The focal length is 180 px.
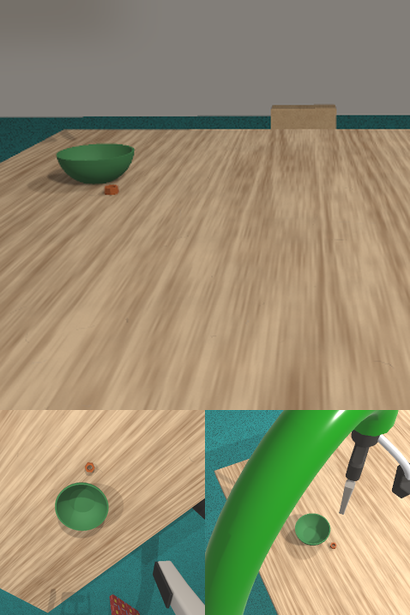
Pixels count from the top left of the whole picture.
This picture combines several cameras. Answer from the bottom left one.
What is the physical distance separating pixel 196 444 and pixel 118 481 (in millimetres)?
152

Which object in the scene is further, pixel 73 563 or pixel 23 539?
pixel 73 563

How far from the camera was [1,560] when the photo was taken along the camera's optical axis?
439 millimetres

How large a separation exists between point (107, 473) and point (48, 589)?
0.356 m

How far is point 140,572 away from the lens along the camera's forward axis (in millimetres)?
1461

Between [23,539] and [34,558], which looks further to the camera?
[34,558]

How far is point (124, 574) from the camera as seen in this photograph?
145.8 cm

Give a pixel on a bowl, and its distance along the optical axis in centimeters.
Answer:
(81, 506), 37.8 centimeters

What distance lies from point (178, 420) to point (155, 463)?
77mm

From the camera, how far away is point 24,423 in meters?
0.300

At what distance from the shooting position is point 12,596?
1.509 meters

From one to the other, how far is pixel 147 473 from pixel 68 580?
33.7cm

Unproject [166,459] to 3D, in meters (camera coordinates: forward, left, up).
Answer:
(0.347, -0.118, 0.099)

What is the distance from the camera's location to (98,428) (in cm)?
31.3

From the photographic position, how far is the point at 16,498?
36.3cm

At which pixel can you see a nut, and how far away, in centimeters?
(89, 470), 34.2 centimeters

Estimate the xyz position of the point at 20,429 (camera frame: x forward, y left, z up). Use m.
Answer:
(0.304, 0.140, 0.142)

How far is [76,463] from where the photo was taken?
0.339 meters

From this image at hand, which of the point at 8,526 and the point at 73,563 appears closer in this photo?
the point at 8,526
